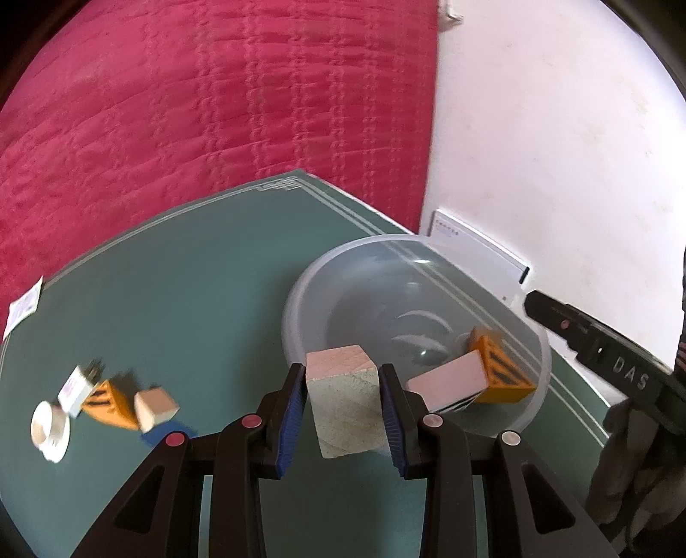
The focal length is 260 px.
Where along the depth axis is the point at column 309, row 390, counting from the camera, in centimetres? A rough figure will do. That's 10 cm.
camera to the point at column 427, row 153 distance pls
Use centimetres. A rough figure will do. About 76 cm.
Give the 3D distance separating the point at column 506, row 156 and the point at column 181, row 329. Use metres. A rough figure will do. 0.84 m or so.
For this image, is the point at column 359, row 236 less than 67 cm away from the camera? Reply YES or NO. YES.
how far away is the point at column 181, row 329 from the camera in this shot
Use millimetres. Close to 221 mm.
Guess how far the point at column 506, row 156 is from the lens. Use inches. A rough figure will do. It's roughly 23 in from the lens.
